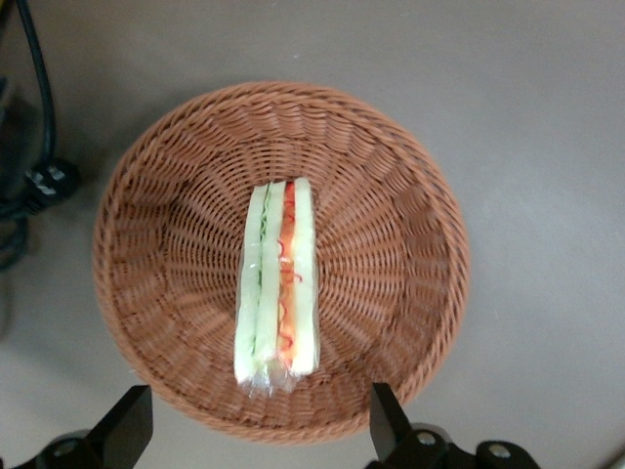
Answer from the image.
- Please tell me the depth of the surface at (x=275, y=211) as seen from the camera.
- Around 28.3 centimeters.
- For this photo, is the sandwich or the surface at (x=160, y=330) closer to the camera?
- The sandwich.
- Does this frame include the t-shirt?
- Nope.
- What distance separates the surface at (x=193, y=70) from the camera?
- Around 31.0 centimeters.
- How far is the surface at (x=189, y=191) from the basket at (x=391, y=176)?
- Around 16.7 centimeters.
